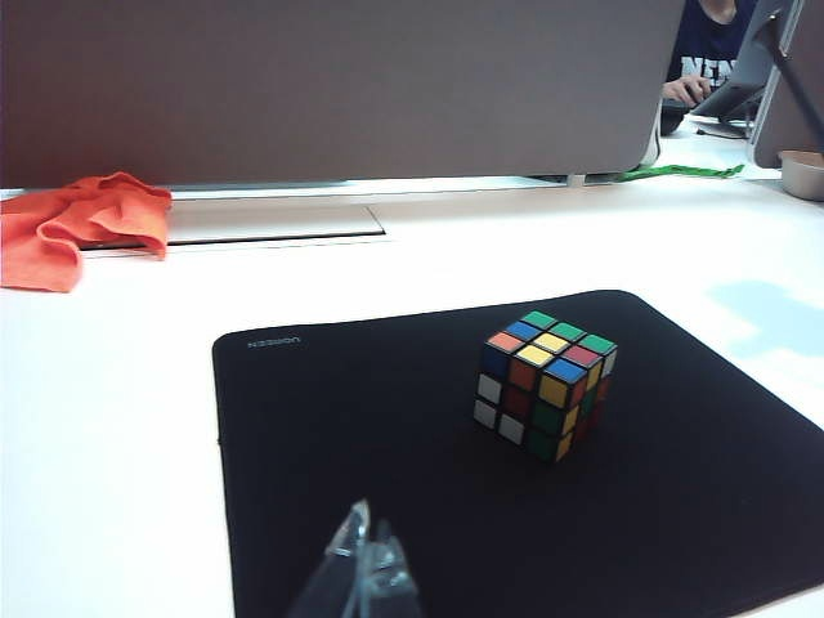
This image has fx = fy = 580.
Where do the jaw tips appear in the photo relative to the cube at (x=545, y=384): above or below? In the photo, the jaw tips are below the cube at (x=545, y=384).
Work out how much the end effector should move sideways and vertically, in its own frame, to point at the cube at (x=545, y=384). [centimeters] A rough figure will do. Aligning the claw with the cube at (x=545, y=384) in gripper coordinates takes 7 centimeters to the right and 11 centimeters down.
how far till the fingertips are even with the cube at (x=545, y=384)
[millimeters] It's 189 millimeters.
